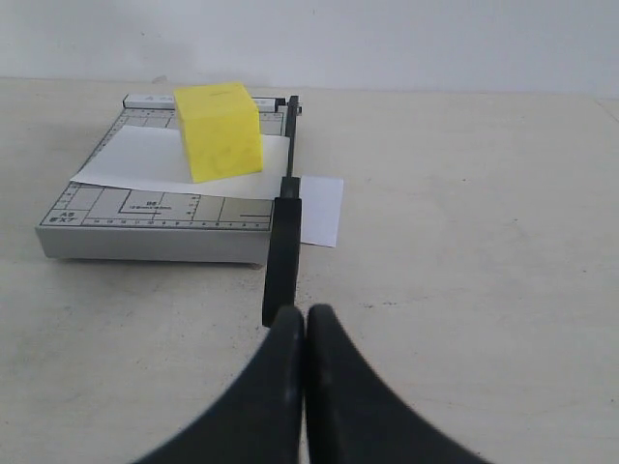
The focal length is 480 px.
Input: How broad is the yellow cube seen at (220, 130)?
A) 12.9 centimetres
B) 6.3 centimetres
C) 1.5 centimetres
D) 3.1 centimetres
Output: B) 6.3 centimetres
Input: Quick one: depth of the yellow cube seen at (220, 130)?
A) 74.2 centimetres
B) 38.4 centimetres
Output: B) 38.4 centimetres
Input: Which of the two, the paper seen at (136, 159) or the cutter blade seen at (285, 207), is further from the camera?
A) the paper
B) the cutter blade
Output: A) the paper
